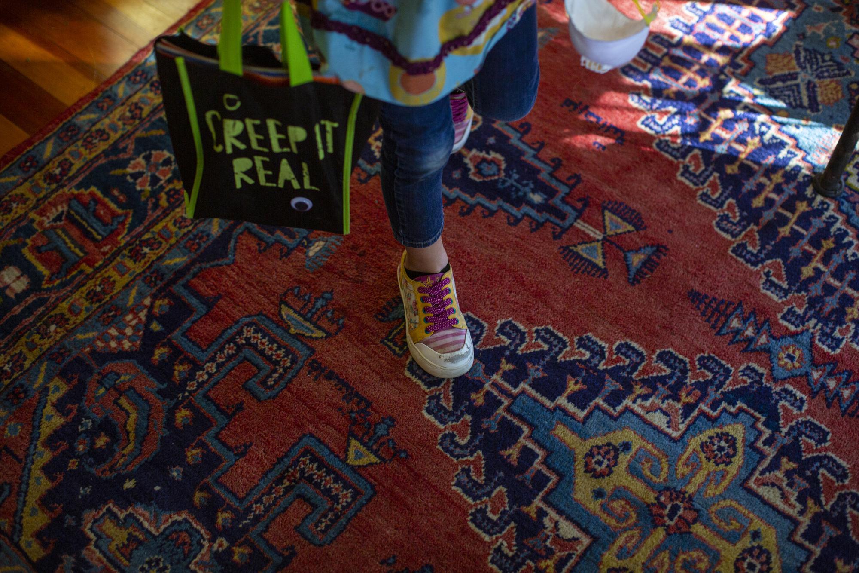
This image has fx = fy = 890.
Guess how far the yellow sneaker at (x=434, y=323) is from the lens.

It's roughly 120.3 cm from the lens.

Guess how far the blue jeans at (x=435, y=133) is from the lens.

It's roughly 95.1 cm from the lens.

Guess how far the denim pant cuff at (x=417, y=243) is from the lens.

It's roughly 110.6 cm from the lens.

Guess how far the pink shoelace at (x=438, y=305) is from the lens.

It's roughly 120.0 cm from the lens.

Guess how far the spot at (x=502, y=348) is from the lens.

It's roughly 125.8 cm from the lens.

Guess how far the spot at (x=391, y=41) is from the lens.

It's roughly 83.7 cm from the lens.

